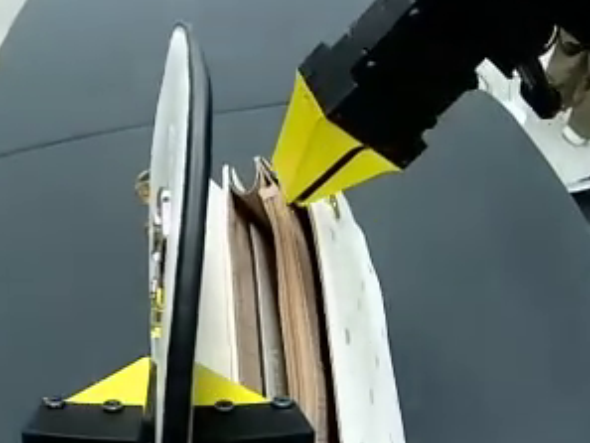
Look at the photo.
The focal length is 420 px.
which one is more distant point (54, 255) or point (449, 112)
Point (449, 112).
Based on this photo, what's the distance between point (54, 255) and point (449, 112)? A rough figure will do.
18 inches.
Camera-to-point (36, 302) range? A rough figure will do.
12 inches.
Camera distance of point (344, 14)? A rough figure will do.
24 inches.
Find the depth of point (84, 306). A rough figure will do.
12 inches.
I need to know if point (189, 296) is closer than 7 inches to the camera. Reply YES or NO.
YES.
Tell me the distance between the camera and point (187, 271). A rough figure will do.
3 inches.
